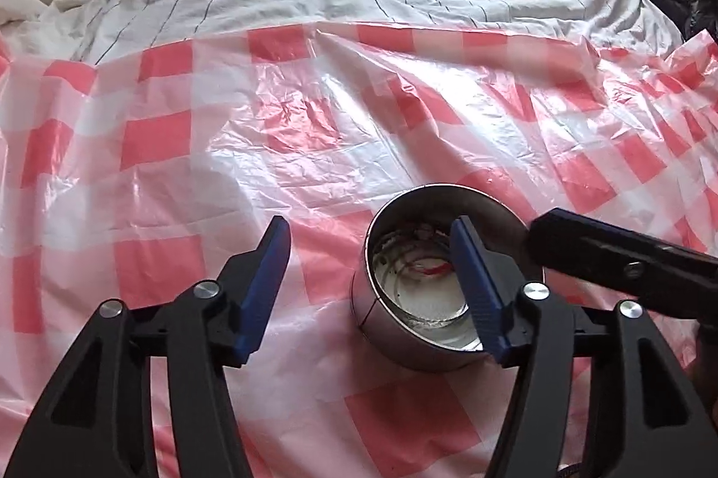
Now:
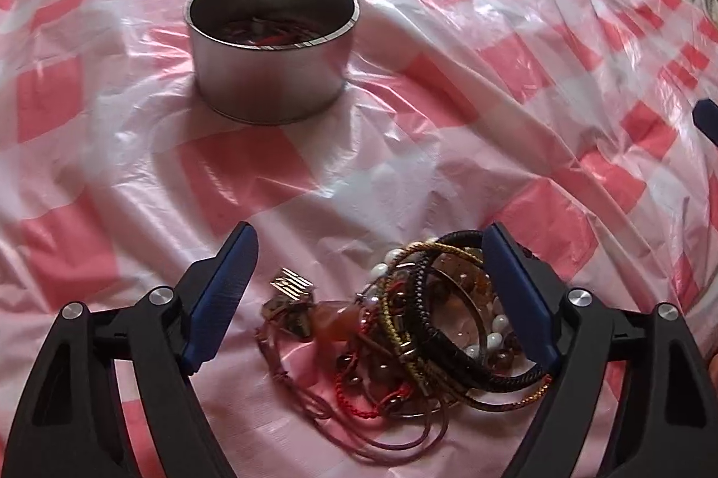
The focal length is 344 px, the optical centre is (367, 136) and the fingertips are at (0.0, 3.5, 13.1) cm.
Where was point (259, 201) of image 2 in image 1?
[430, 458]
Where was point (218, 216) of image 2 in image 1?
[392, 470]
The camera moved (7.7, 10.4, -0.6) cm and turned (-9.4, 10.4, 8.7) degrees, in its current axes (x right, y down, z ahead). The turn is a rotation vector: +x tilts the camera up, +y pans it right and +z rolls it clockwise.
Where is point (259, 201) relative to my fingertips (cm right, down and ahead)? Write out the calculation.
Same point in image 1: (430, 458)
Lens distortion: too large to triangulate
Depth by eye ≈ 14.8 cm
Right of the camera ≈ -4.9 cm
Down from the camera ≈ 2.9 cm
From the fingertips = (right, down, depth) − fingertips = (-4.9, 2.9, 14.8) − (0.0, 3.5, 13.1) = (-4.9, -0.6, 1.7) cm
Between the fingers? no
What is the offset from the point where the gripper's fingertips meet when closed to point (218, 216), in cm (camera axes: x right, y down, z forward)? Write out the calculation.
Same point in image 1: (392, 470)
Lens distortion: too large to triangulate
Depth by eye ≈ 14.0 cm
Right of the camera ≈ -6.6 cm
Down from the camera ≈ 3.5 cm
From the fingertips = (right, down, depth) − fingertips = (-6.6, 3.5, 14.0) − (0.0, 3.5, 13.1) = (-6.6, 0.0, 0.9) cm
Between the fingers? no
